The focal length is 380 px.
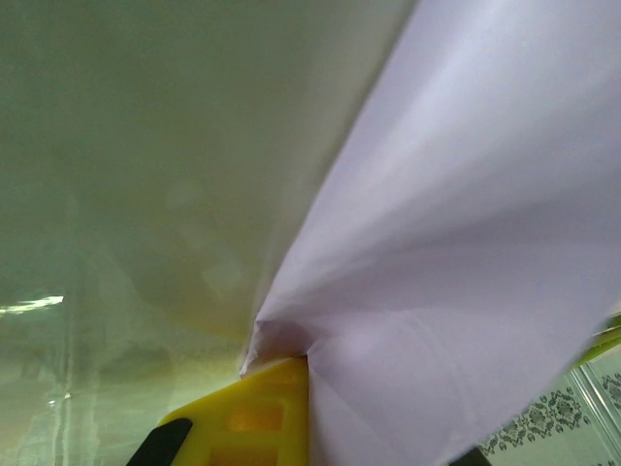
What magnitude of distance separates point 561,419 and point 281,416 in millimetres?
919

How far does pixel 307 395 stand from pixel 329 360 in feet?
0.05

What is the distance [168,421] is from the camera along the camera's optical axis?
6.2cm

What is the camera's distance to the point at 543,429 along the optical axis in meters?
0.74

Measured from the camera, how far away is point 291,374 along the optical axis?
3.16 inches

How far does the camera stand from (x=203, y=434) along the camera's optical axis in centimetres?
5.9

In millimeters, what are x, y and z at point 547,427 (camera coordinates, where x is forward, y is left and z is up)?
(745, -481, -378)

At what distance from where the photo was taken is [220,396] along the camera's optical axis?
71mm

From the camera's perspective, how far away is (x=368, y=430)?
0.205 ft

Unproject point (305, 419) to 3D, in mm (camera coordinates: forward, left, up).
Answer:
(63, 0, -30)

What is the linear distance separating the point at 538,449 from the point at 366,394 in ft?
2.87

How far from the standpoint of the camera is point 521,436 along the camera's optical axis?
2.425ft

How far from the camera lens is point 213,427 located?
0.06 meters

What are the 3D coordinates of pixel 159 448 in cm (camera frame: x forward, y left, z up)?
(5.6, 2.1, -3.1)

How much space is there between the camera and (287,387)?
0.243ft
